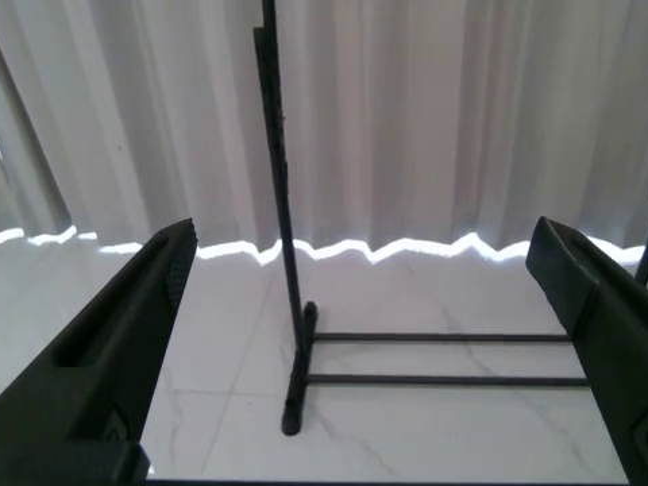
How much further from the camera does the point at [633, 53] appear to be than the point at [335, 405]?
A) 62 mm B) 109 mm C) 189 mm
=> C)
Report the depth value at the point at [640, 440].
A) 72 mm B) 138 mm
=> B)
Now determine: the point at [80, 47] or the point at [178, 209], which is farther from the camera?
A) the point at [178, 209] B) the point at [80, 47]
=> A)
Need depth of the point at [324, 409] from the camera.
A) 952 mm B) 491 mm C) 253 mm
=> A)
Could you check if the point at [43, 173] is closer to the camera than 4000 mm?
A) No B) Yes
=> B)
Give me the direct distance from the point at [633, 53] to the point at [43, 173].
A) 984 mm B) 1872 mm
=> B)
